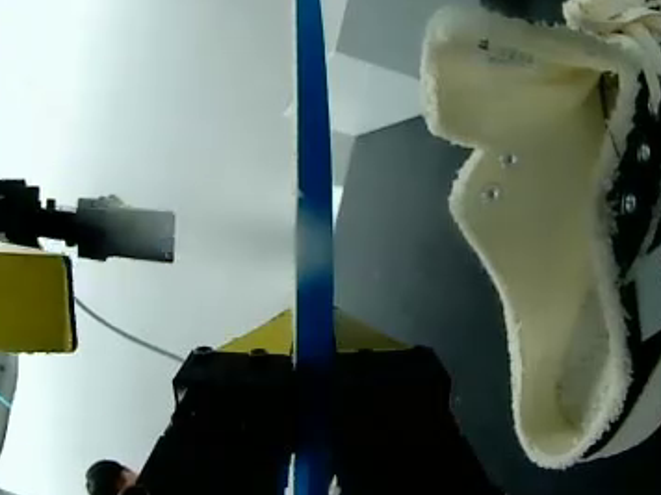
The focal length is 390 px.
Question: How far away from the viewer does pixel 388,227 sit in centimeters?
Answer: 48.4

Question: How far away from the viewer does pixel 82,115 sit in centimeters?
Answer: 129.3

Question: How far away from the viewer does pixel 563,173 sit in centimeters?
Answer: 15.3

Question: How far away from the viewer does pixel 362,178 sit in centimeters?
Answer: 62.0

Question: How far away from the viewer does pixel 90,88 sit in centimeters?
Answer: 127.9

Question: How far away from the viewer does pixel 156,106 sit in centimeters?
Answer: 136.6

